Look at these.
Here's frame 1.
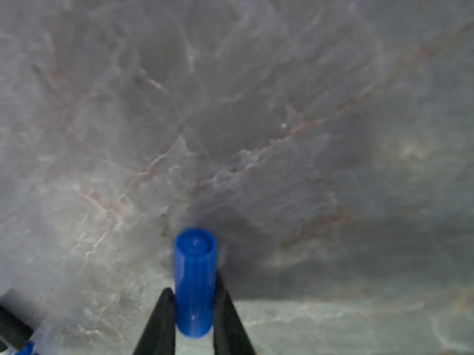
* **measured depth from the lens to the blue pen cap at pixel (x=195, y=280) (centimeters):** 8.1
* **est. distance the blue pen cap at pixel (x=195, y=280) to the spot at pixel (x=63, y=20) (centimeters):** 7.8
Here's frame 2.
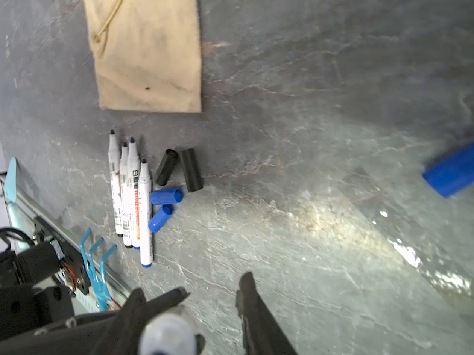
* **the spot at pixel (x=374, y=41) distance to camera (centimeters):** 13.8
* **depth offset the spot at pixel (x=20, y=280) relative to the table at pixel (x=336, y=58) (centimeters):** 22.1
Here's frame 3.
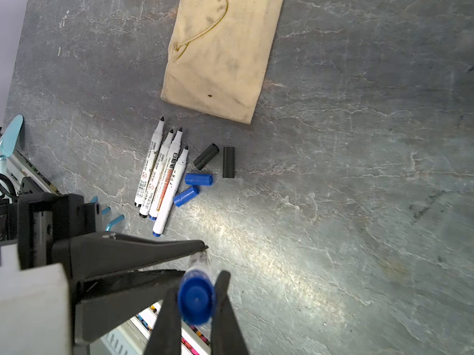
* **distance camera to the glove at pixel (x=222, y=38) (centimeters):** 29.5
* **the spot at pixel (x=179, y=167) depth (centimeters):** 31.8
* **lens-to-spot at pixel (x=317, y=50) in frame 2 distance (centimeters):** 15.1
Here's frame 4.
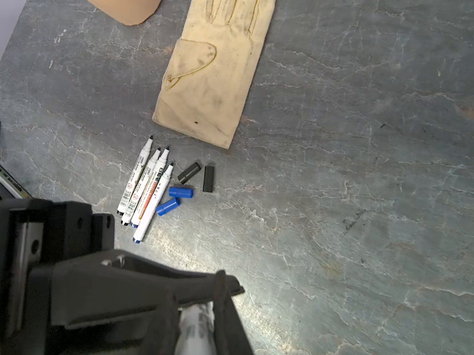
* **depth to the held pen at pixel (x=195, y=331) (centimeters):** 7.8
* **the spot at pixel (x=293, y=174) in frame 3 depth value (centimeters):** 28.0
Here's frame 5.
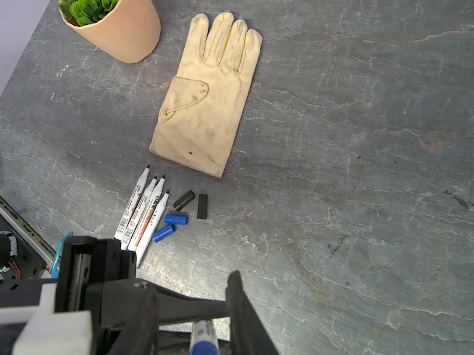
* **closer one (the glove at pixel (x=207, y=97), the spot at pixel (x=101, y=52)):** glove at pixel (x=207, y=97)
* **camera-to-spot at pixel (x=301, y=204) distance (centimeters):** 35.7
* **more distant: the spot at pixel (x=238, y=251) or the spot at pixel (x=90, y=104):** spot at pixel (x=90, y=104)
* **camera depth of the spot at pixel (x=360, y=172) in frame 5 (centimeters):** 35.1
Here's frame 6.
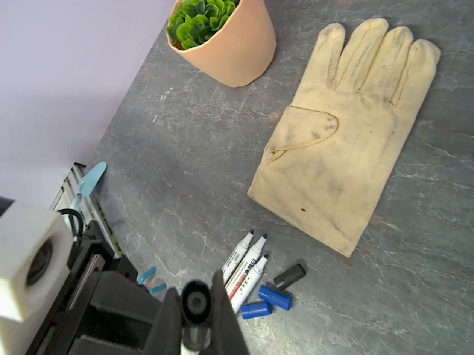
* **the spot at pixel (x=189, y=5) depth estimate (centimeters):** 32.7
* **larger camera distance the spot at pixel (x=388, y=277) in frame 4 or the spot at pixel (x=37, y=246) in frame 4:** spot at pixel (x=388, y=277) in frame 4
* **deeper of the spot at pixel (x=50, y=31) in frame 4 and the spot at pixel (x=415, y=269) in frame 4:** spot at pixel (x=50, y=31) in frame 4
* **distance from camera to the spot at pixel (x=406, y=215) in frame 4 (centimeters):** 31.2
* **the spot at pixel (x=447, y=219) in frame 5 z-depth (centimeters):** 33.0
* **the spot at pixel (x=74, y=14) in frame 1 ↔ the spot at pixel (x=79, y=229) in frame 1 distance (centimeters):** 7.8
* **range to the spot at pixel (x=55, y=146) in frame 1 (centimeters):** 7.6
